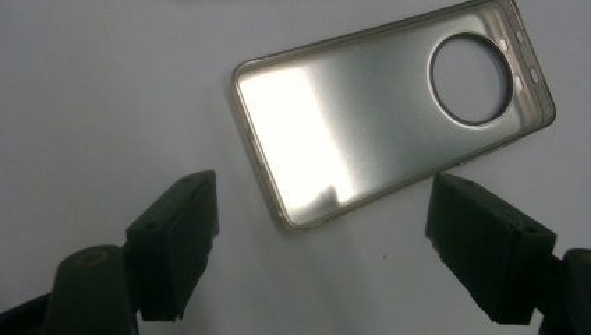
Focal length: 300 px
point (106, 14) distance from lens - 13.0 cm
point (434, 112) to point (52, 261) dist - 19.0 cm
point (296, 201) observed depth - 14.3 cm
viewer distance to point (487, 115) - 17.4 cm
point (537, 18) depth (from camera) - 18.9 cm
camera range to point (52, 261) - 11.8 cm
point (434, 112) distance from lens - 16.5 cm
